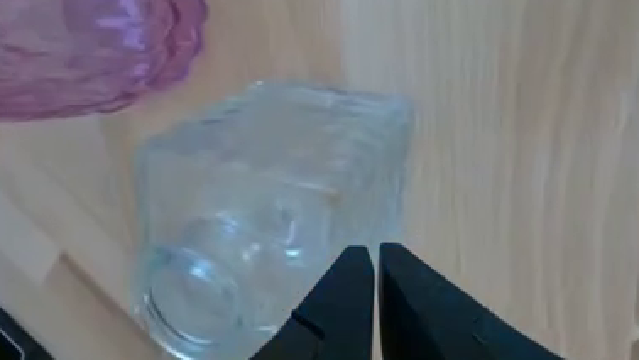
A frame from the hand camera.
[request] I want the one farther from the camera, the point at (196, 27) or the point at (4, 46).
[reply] the point at (196, 27)
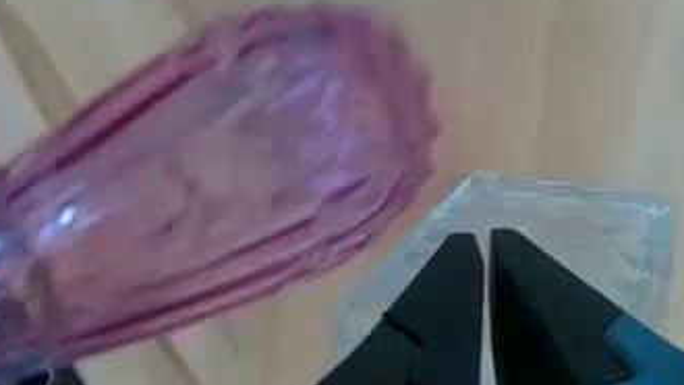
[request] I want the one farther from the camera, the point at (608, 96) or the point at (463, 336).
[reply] the point at (608, 96)
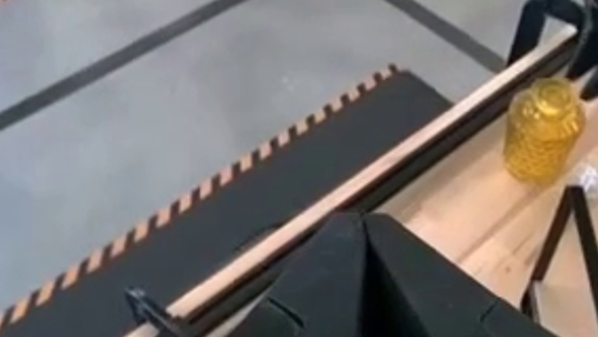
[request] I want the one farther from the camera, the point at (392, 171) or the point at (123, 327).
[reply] the point at (123, 327)
